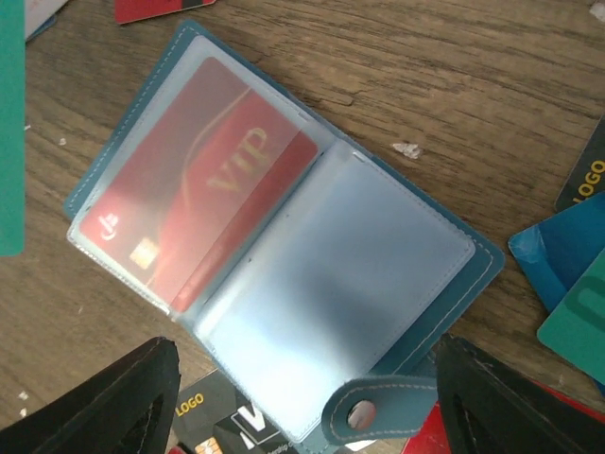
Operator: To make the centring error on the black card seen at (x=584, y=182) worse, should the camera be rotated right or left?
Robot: left
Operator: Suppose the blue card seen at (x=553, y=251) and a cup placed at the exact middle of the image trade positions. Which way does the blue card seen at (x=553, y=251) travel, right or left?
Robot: left
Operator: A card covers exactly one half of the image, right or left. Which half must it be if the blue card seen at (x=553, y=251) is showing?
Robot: left
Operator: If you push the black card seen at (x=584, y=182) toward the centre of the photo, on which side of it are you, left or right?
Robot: right
